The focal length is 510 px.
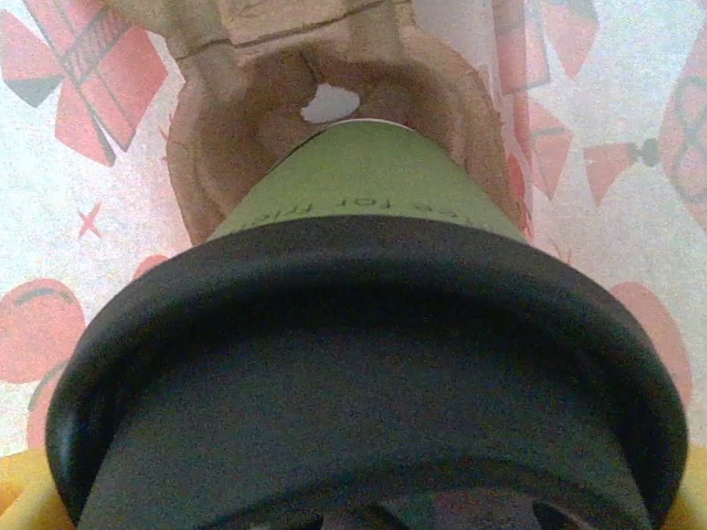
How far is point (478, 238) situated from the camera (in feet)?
0.198

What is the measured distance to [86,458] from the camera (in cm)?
7.1

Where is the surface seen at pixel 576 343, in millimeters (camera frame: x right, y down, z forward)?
(29, 10, 64)

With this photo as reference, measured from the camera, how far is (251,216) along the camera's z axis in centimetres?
8.1

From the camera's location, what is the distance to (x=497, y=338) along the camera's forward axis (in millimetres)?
61

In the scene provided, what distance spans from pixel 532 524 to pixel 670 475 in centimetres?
2.3

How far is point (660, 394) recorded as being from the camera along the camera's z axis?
0.062 meters

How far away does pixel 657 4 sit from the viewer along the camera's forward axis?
0.167m

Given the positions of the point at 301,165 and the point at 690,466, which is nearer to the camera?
the point at 690,466

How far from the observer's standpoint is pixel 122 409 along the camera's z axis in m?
0.070

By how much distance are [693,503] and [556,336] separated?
0.028 meters

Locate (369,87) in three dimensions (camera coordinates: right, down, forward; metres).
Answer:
(0.005, -0.054, 0.154)

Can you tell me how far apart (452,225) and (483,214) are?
2.3cm

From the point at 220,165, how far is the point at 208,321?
0.349ft

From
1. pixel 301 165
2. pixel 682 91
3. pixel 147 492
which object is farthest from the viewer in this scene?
pixel 682 91

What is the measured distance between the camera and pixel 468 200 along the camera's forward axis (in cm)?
8.7

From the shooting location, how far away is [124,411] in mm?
69

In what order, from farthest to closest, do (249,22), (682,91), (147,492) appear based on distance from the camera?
(682,91)
(249,22)
(147,492)

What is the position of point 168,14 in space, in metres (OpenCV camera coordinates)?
(-0.051, -0.070, 0.140)

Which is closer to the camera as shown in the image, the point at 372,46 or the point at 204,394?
the point at 204,394

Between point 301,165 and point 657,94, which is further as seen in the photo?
point 657,94

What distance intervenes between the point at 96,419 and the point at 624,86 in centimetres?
19.5
